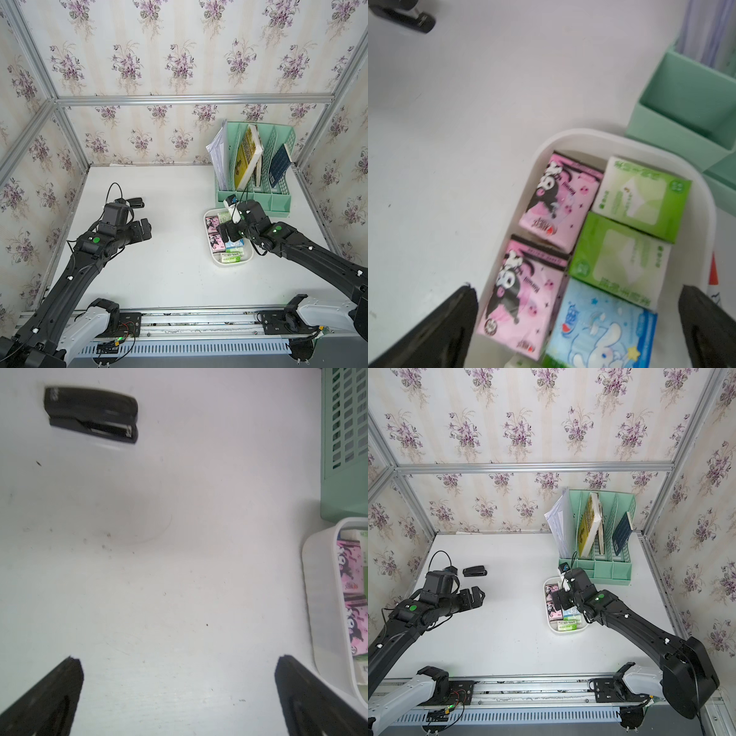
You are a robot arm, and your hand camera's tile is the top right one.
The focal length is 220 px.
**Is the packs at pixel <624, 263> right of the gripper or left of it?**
Right

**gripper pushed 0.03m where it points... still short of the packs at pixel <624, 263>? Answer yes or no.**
Yes

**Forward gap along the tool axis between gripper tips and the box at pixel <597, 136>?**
5.1in

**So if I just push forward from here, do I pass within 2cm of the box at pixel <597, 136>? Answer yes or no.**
No

